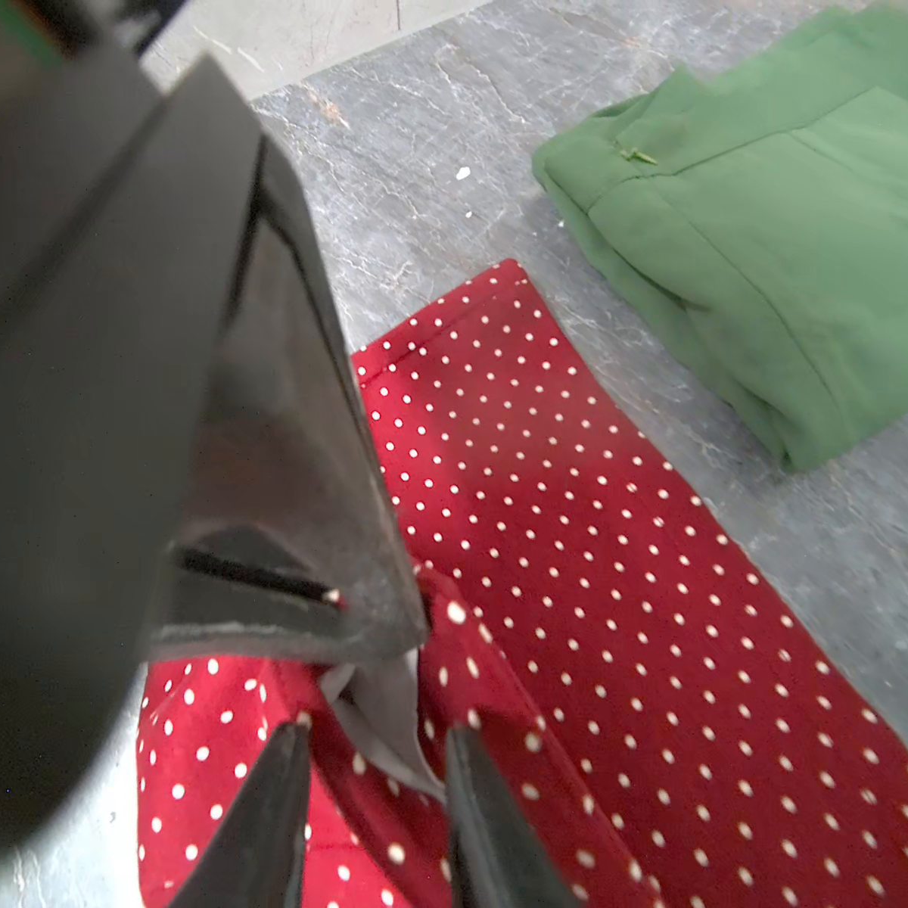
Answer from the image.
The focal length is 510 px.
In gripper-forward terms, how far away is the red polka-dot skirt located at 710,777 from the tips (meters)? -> 0.050 m
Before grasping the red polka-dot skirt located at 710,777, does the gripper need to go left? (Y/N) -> N
